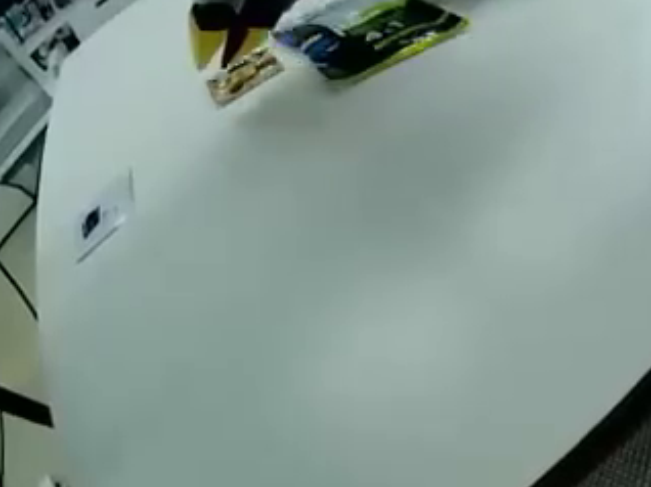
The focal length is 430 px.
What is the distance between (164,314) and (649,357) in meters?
0.246

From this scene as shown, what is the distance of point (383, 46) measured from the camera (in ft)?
1.002

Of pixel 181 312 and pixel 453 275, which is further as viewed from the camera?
pixel 181 312

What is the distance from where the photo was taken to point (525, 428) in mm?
139

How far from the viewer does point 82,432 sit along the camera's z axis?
0.714 feet

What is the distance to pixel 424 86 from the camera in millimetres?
267

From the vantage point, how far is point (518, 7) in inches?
11.88

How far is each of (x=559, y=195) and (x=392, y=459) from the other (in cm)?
14.7

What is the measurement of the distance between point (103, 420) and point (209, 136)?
0.210 meters

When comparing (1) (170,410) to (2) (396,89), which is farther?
(2) (396,89)

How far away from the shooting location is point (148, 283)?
0.256 m

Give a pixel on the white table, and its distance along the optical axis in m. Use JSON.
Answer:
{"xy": [383, 285], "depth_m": 0.195}

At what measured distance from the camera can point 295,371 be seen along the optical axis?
7.37 inches

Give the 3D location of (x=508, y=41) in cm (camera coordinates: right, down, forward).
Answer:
(12.2, -15.5, 27.4)

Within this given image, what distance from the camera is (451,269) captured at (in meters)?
0.187

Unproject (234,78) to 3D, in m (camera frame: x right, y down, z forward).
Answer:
(-0.086, -0.146, 0.360)

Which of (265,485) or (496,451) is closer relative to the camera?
(496,451)

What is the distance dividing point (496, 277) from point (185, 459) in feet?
0.558
